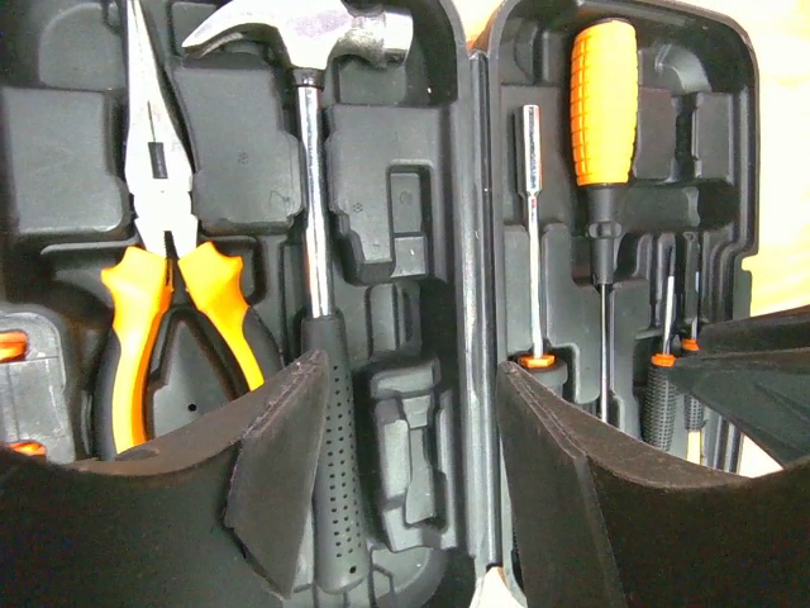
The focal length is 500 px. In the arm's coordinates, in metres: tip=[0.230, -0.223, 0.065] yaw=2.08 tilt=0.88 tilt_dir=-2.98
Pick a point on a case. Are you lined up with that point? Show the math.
Case: pixel (432, 241)
Going straight down, the gripper lands at: (364, 347)
Offset right in the picture: about 0.021 m
Offset up in the picture: about 0.041 m
Picture right, in the arm's axes = (cos(yaw), sin(yaw)) = (cos(2.08), sin(2.08)) = (-0.487, 0.873)
Picture up, in the arm's axes = (-sin(yaw), cos(yaw)) = (-0.873, -0.487)
Move = offset right * picture right + offset up * picture up = 0.021 * (-0.487, 0.873) + 0.041 * (-0.873, -0.487) = (-0.046, -0.002) m
New position = tip + move = (0.230, -0.223) + (-0.046, -0.002) = (0.184, -0.225) m
Distance to move = sqrt((-0.046)^2 + (-0.002)^2) = 0.046 m
Lined up (within 0.02 m)? 0.046 >= 0.02, so no
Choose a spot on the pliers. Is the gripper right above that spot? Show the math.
Pliers: pixel (158, 174)
Going straight down, the gripper lands at: (364, 347)
Offset right in the picture: about -0.070 m
Offset up in the picture: about 0.057 m
Picture right, in the arm's axes = (cos(yaw), sin(yaw)) = (cos(2.08), sin(2.08)) = (-0.487, 0.873)
Picture up, in the arm's axes = (-sin(yaw), cos(yaw)) = (-0.873, -0.487)
Move = offset right * picture right + offset up * picture up = -0.070 * (-0.487, 0.873) + 0.057 * (-0.873, -0.487) = (-0.016, -0.089) m
New position = tip + move = (0.230, -0.223) + (-0.016, -0.089) = (0.214, -0.312) m
Distance to move = sqrt((-0.016)^2 + (-0.089)^2) = 0.090 m
Lined up (within 0.02 m)? 0.090 >= 0.02, so no
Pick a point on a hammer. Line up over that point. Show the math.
Hammer: pixel (319, 31)
Going straight down, the gripper lands at: (364, 347)
Offset right in the picture: about -0.023 m
Offset up in the picture: about 0.106 m
Picture right, in the arm's axes = (cos(yaw), sin(yaw)) = (cos(2.08), sin(2.08)) = (-0.487, 0.873)
Picture up, in the arm's axes = (-sin(yaw), cos(yaw)) = (-0.873, -0.487)
Move = offset right * picture right + offset up * picture up = -0.023 * (-0.487, 0.873) + 0.106 * (-0.873, -0.487) = (-0.081, -0.072) m
New position = tip + move = (0.230, -0.223) + (-0.081, -0.072) = (0.149, -0.295) m
Distance to move = sqrt((-0.081)^2 + (-0.072)^2) = 0.108 m
Lined up before the move (within 0.02 m)? 0.108 >= 0.02, so no
